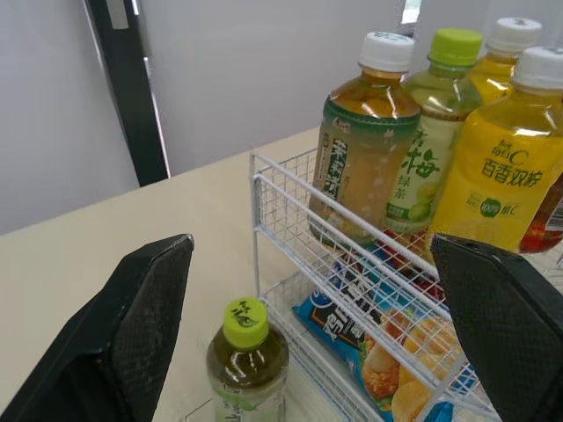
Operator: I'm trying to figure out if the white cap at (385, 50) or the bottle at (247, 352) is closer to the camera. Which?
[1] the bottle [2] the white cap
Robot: [2] the white cap
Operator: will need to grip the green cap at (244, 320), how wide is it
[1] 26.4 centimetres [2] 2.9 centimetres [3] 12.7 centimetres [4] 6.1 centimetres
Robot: [2] 2.9 centimetres
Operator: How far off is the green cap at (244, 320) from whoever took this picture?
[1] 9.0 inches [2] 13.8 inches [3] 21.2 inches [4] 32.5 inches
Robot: [1] 9.0 inches
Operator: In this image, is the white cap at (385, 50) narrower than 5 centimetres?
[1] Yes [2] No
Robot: [1] Yes
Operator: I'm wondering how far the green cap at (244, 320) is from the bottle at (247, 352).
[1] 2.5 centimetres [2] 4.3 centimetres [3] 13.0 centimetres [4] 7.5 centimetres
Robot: [1] 2.5 centimetres
